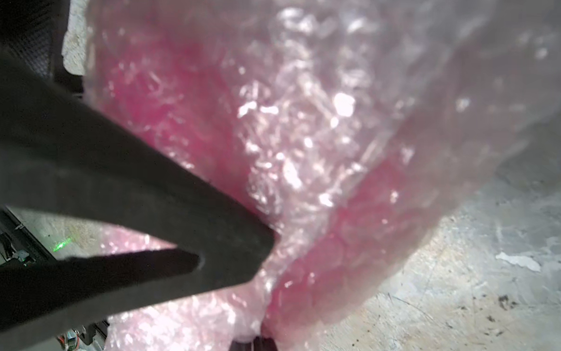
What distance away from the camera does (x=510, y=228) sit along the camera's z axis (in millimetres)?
113

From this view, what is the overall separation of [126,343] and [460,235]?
0.120 meters

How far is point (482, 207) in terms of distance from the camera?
0.114 m

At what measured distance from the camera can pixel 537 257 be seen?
113 millimetres

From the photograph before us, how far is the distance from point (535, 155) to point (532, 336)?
63 mm

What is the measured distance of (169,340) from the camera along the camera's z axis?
3.64 inches

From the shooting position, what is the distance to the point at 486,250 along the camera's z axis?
0.119 meters

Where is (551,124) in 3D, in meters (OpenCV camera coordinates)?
(0.074, -0.013, 0.098)

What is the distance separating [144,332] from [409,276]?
101mm

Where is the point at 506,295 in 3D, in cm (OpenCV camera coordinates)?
(7.7, 3.9, 12.1)

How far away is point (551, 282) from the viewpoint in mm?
114

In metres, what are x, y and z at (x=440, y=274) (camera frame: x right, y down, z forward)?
(0.059, 0.035, 0.129)

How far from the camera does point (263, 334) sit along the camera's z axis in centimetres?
8.6

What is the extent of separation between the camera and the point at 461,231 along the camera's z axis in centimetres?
12.0

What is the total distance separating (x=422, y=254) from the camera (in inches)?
5.07

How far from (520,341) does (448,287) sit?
2.8 cm
